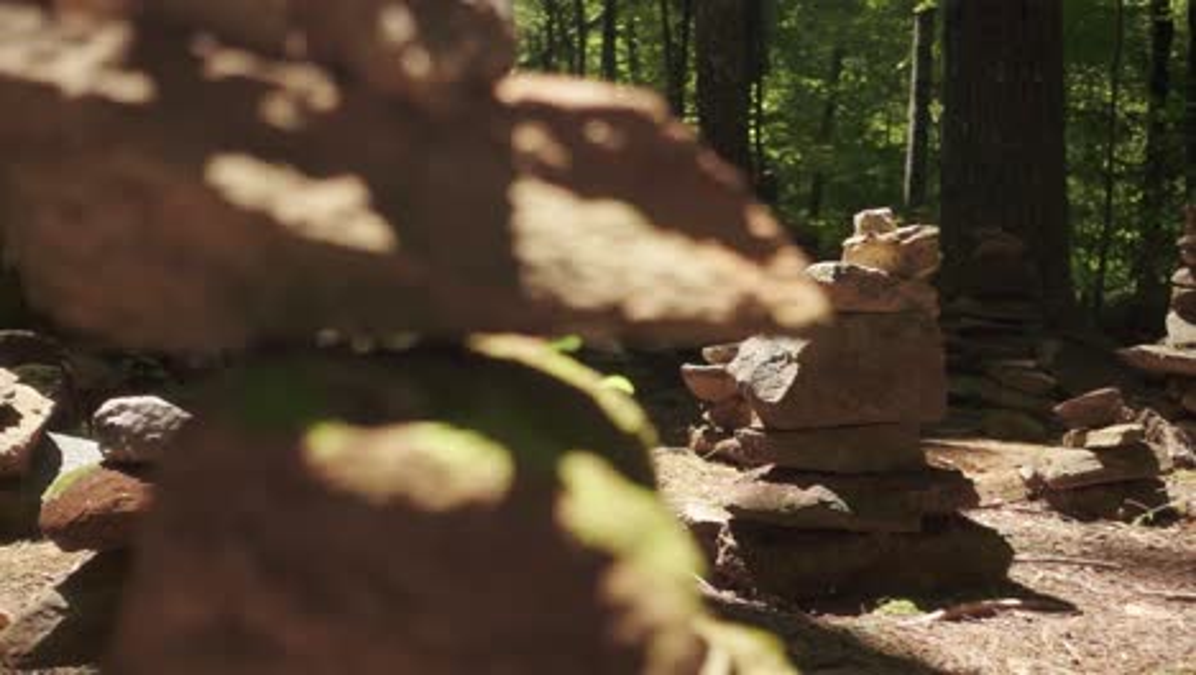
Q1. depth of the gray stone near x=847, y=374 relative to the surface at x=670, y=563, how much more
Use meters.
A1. 1.97

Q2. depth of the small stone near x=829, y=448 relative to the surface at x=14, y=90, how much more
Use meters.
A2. 1.98

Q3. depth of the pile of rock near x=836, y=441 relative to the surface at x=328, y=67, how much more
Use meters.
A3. 1.93

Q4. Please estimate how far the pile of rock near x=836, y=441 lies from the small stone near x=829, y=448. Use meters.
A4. 0.02

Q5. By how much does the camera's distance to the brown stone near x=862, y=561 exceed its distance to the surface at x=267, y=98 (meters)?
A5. 1.89

